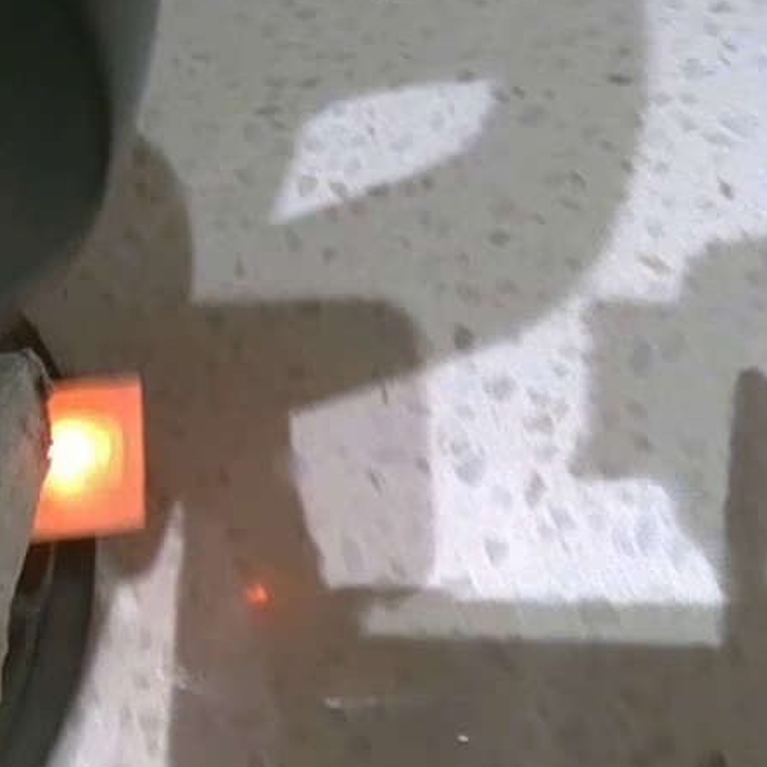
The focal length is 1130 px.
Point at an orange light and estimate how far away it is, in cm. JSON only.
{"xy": [94, 455], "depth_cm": 13.1}
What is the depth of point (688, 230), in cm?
17.1
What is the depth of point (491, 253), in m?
0.175
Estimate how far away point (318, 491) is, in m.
0.167
